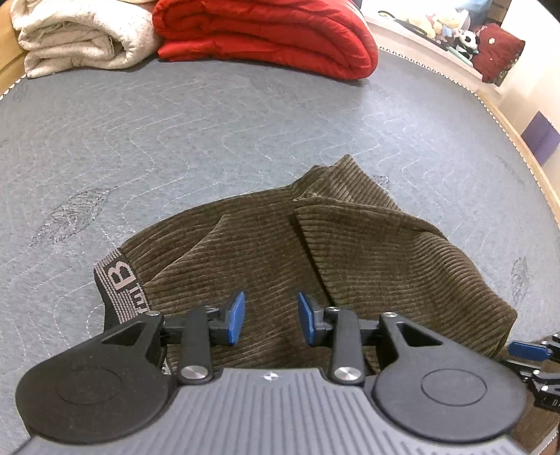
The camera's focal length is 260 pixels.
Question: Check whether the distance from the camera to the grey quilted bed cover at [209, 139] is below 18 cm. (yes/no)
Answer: no

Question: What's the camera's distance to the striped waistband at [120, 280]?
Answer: 22.7 cm or so.

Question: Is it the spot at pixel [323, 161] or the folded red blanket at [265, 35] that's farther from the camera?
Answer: The folded red blanket at [265, 35] is further away.

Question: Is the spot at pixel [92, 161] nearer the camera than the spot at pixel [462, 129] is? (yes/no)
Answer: yes

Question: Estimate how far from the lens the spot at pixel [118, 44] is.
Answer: The depth is 45.7 cm.

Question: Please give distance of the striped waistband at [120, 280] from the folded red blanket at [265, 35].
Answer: 60.5 cm or so.

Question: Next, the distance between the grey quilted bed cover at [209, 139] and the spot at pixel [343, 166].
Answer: Around 21.3 cm, point to point.

